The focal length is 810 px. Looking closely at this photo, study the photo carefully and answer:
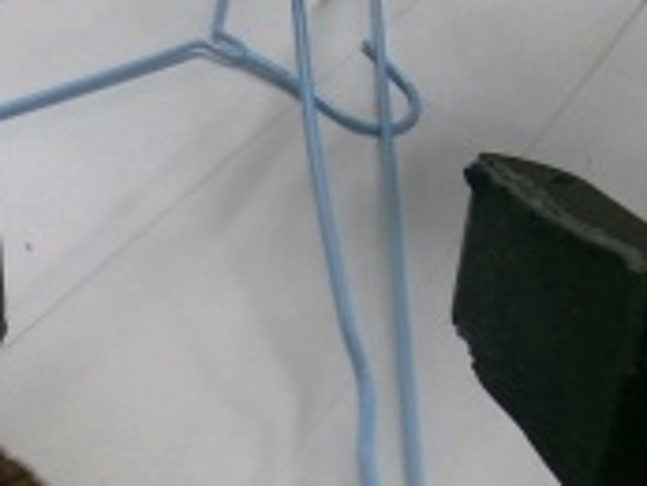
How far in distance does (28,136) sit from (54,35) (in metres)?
0.066

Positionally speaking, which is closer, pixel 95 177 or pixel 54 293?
pixel 54 293

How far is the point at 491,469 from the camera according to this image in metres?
0.268

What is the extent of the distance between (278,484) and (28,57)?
213 millimetres

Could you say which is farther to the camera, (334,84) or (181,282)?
(334,84)

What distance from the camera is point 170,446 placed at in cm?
24.1

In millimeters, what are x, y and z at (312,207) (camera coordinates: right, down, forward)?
(-6, -14, 325)

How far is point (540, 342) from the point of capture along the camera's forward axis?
0.099 meters

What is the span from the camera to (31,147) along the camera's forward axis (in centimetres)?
30.5

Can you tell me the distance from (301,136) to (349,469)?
0.152 m

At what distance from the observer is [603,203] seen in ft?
0.331

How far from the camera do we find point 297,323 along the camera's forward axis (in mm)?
285

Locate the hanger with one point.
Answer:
(379, 398)

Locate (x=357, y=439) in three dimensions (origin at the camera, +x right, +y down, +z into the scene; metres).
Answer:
(0.010, 0.063, 0.261)

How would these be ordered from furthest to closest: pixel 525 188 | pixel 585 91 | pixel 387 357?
1. pixel 585 91
2. pixel 387 357
3. pixel 525 188

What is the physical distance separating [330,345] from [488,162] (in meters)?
0.176

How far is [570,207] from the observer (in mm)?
100

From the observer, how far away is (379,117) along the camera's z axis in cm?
37.1
